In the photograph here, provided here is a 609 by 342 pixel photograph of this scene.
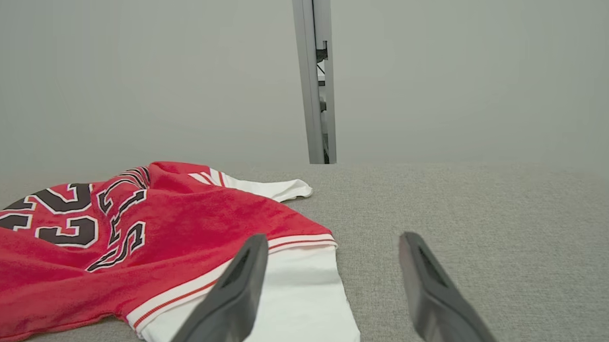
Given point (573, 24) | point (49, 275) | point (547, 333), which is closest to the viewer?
point (547, 333)

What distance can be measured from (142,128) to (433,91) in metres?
0.659

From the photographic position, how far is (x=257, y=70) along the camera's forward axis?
71.9 centimetres

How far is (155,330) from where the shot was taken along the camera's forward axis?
202mm

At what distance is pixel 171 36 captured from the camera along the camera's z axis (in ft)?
2.345

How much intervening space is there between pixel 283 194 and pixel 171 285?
16.1 centimetres

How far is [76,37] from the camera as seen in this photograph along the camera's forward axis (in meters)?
0.740

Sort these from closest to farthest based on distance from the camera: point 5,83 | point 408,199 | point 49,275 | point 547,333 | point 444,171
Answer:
point 547,333, point 49,275, point 408,199, point 444,171, point 5,83

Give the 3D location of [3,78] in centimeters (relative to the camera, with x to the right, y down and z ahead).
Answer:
(-68.7, -20.9, 80.0)

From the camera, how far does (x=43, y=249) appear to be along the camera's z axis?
0.268 m

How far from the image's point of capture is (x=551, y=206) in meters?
0.322

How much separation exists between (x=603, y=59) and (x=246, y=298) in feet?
2.724

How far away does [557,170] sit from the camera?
40.7 centimetres

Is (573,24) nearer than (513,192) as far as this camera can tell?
No

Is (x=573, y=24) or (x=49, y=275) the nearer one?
(x=49, y=275)

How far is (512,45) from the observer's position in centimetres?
62.7

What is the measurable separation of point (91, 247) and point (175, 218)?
0.090m

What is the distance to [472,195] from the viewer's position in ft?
1.149

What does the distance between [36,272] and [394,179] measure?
0.359 m

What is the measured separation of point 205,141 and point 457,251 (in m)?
0.658

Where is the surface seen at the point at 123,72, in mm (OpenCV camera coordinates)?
(-389, -208, 758)

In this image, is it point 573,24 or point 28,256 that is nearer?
point 28,256

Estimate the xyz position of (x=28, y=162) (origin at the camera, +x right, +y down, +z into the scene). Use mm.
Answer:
(-711, -21, 885)
